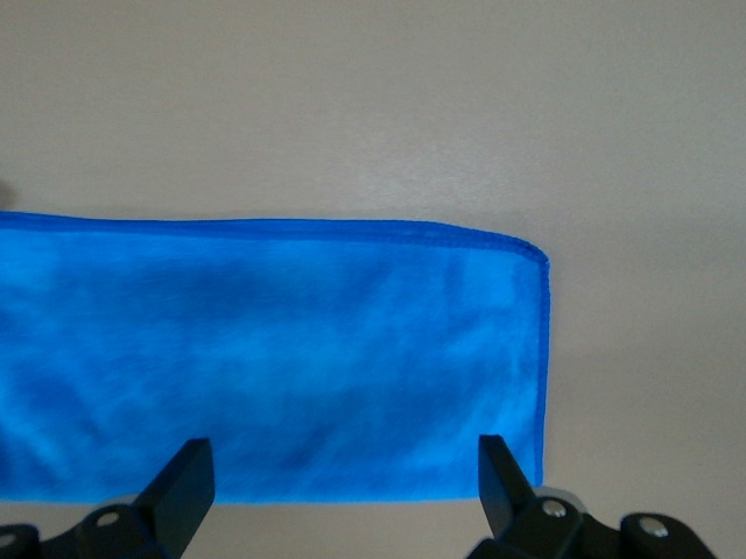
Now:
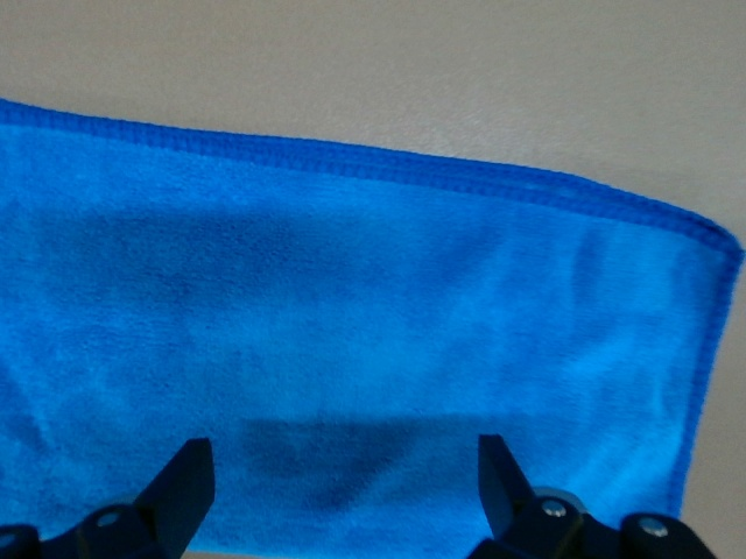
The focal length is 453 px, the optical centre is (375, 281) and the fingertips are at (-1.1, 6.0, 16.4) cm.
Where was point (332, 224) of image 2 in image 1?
[280, 271]
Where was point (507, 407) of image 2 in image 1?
[413, 381]
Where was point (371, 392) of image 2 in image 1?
[319, 381]
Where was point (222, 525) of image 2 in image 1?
[225, 484]
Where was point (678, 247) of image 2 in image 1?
[513, 261]
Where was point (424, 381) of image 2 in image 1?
[353, 369]
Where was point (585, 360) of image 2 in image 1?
[460, 343]
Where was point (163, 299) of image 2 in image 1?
[174, 332]
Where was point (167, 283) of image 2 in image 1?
[175, 321]
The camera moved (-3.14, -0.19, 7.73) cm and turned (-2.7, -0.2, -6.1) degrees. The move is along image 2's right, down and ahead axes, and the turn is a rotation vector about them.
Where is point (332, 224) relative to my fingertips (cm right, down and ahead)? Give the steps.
In image 1: (280, 271)
Lens distortion: small
With the camera's turn undone = (280, 271) rotated by (2.7, 0.2, 6.1) degrees = (284, 240)
Shift in x = 284 - 332 = -48 px
Pixels from centre = 284 - 375 = -91 px
Depth = (focal length * move right - pixels from centre * move ahead) / shift = (453 * (-3.14) - (-91) * 7.73) / (-48) = (-1422.42 - (-703.43)) / (-48) = -718.99 / (-48) = 15.0 cm
Right of the camera = (x - centre x) * depth / focal length = (332 - 375) * 15.0 / 453 = -1.4 cm
Down from the camera = (y - centre y) * depth / focal length = (224 - 281) * 15.0 / 453 = -1.9 cm
From the fingertips = (right, down, depth) - fingertips = (-1.4, -1.9, 15.0) - (-1.1, 6.0, 16.4) = (-0.3, -7.9, -1.4) cm
Between the fingers? no
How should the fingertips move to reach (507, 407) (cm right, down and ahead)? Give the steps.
In image 1: (413, 381)
Lens distortion: small
With the camera's turn undone = (413, 381) rotated by (2.7, 0.2, 6.1) degrees = (405, 362)
Shift in x = 405 - 507 = -102 px
Pixels from centre = 405 - 375 = 30 px
Depth = (focal length * move right - pixels from centre * move ahead) / shift = (453 * (-3.14) - 30 * 7.73) / (-102) = (-1422.42 - 231.9) / (-102) = -1654.32 / (-102) = 16.2 cm
Right of the camera = (x - centre x) * depth / focal length = (507 - 375) * 16.2 / 453 = 4.7 cm
Down from the camera = (y - centre y) * depth / focal length = (407 - 281) * 16.2 / 453 = 4.5 cm
From the fingertips = (right, down, depth) - fingertips = (4.7, 4.5, 16.2) - (-1.1, 6.0, 16.4) = (5.8, -1.5, -0.2) cm
Between the fingers? no
